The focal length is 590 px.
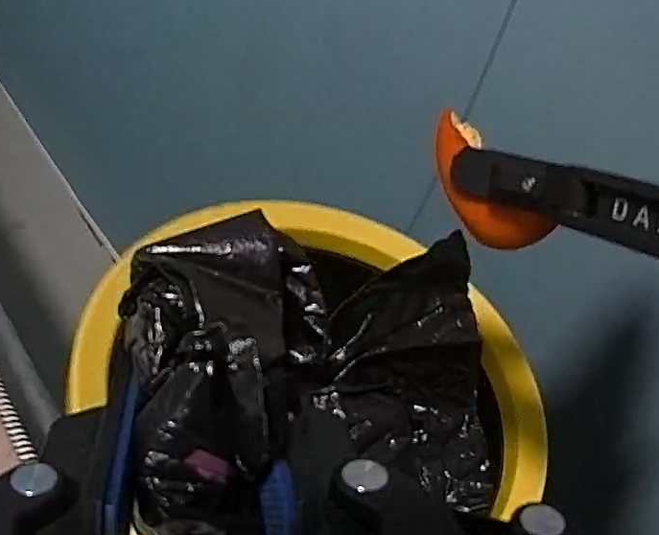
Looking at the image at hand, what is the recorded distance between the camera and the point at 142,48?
74.6 centimetres

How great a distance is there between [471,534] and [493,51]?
399 millimetres

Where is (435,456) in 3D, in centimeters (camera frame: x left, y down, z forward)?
(-3.0, 5.1, 15.2)

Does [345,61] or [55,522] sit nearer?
[55,522]

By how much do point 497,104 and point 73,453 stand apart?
0.413 m

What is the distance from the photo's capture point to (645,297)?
390 millimetres

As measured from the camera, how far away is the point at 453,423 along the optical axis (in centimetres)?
15.6

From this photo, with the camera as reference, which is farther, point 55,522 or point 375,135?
point 375,135

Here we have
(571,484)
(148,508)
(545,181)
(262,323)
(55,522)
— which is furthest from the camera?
(571,484)

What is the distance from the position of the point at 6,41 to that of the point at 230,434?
1.392 metres

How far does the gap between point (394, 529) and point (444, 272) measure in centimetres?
9.0

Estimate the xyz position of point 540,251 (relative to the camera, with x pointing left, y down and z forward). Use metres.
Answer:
(-0.168, -0.010, 0.445)

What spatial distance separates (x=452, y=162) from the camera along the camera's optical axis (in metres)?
0.240

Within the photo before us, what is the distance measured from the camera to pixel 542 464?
0.316 m

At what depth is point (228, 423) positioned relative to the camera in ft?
0.326

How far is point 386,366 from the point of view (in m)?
0.144

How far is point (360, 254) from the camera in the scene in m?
0.405
